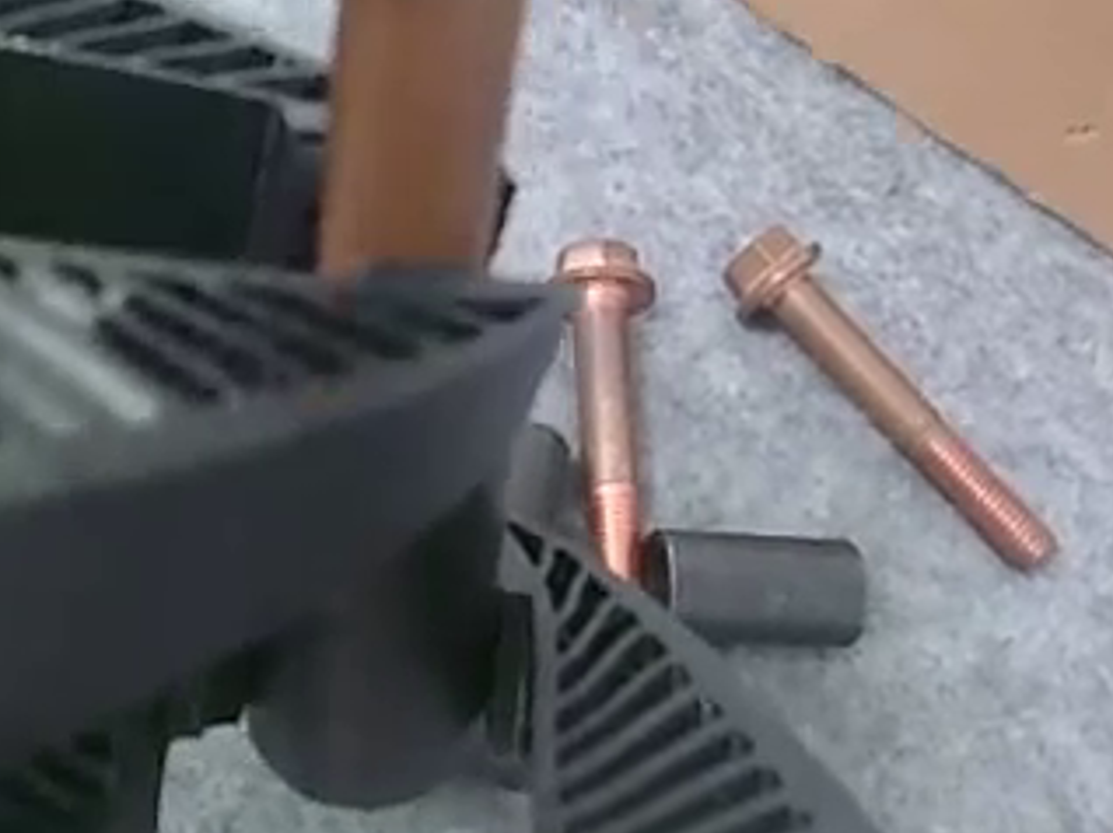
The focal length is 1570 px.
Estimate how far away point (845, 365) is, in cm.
29.0
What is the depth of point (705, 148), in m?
0.32
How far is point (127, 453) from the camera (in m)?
0.07
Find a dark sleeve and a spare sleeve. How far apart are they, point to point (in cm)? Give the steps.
Dark sleeve: at (355, 761), depth: about 11.9 cm
Spare sleeve: at (754, 582), depth: about 25.6 cm
Difference across the image: about 5.8 cm
Depth difference = 25.6 - 11.9 = 13.7 cm
Straight-line distance = sqrt(difference across the image^2 + depth difference^2) = sqrt(5.8^2 + 13.7^2) = 14.9 cm
